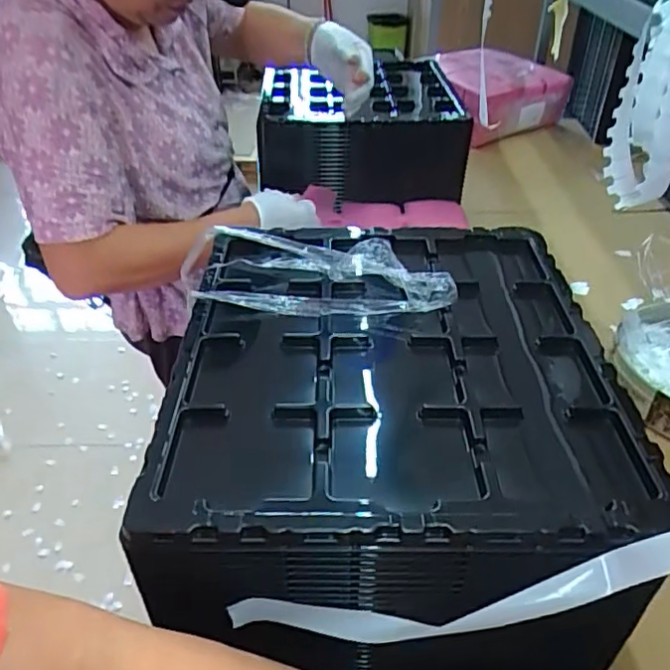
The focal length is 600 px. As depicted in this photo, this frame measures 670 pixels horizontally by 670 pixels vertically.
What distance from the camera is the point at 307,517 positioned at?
0.351 metres

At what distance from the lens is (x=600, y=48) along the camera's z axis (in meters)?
1.648

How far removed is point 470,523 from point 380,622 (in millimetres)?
91

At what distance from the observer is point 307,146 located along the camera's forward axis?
0.971m

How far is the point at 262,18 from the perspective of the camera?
1046mm

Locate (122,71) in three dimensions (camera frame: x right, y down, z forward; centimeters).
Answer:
(-28.5, -35.4, 80.5)

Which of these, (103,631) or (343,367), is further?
(343,367)

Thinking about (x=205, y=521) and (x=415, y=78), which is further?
(x=415, y=78)

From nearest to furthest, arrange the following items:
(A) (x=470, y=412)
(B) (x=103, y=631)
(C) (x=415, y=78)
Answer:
1. (B) (x=103, y=631)
2. (A) (x=470, y=412)
3. (C) (x=415, y=78)

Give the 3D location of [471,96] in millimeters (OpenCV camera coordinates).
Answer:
(370, -644, 1622)

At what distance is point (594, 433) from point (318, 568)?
21.4 centimetres

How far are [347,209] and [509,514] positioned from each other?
734 millimetres

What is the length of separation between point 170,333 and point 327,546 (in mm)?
762

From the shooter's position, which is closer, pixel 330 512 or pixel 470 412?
pixel 330 512

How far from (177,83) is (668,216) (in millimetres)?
1057

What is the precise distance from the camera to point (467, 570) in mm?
361

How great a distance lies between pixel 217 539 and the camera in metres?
0.348

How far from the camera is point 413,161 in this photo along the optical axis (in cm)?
99.6

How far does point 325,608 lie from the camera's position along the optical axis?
381 mm

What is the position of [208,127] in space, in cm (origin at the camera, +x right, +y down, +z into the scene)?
(-20.1, -32.9, 95.2)

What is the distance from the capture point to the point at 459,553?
13.75 inches

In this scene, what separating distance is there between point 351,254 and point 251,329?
0.385ft

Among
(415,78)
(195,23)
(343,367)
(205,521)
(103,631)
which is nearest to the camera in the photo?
(103,631)
